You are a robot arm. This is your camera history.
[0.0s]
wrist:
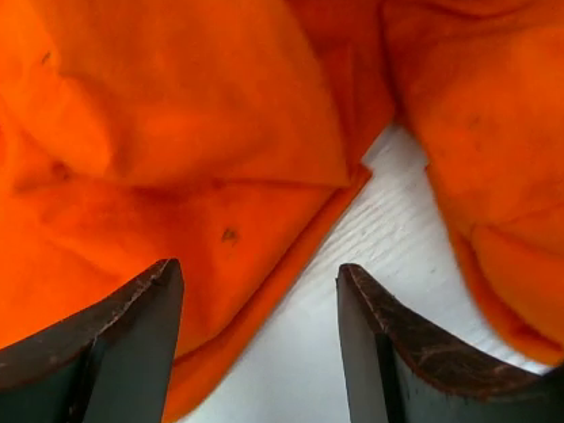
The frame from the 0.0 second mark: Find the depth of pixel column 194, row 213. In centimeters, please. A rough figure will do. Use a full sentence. Pixel column 194, row 213 lies at roughly 20 centimetres from the camera.
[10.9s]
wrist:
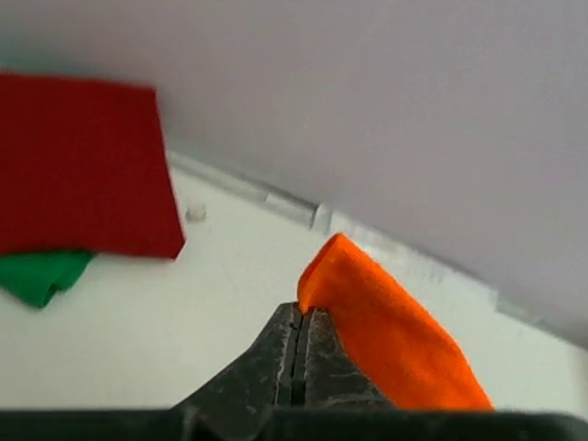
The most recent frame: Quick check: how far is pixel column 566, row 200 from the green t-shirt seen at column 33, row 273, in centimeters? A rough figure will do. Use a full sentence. Measured point to point, pixel column 566, row 200 and the green t-shirt seen at column 33, row 273 are 62 centimetres apart.
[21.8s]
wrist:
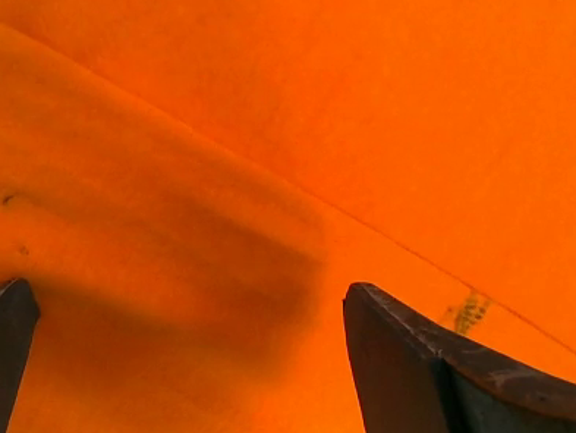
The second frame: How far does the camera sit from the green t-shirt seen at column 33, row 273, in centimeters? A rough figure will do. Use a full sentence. From where the picture was taken, the green t-shirt seen at column 33, row 273 is about 52 centimetres away.
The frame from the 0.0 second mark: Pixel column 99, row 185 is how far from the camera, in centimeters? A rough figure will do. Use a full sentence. The estimated depth of pixel column 99, row 185 from the camera is 21 centimetres.
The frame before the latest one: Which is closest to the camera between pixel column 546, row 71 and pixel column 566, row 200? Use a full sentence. Between pixel column 546, row 71 and pixel column 566, row 200, the lens is nearest to pixel column 546, row 71.
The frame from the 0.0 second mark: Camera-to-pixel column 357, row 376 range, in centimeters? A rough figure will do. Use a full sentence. The distance between the lens and pixel column 357, row 376 is 11 centimetres.
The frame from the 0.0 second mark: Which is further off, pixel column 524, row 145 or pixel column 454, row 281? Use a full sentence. Of the two, pixel column 524, row 145 and pixel column 454, row 281, the farther is pixel column 454, row 281.
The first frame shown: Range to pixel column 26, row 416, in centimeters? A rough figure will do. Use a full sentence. The depth of pixel column 26, row 416 is 6 centimetres.
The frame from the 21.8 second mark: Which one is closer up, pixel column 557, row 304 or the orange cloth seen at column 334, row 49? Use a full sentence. Comparing how far pixel column 557, row 304 and the orange cloth seen at column 334, row 49 are from the camera, the nearer is the orange cloth seen at column 334, row 49.
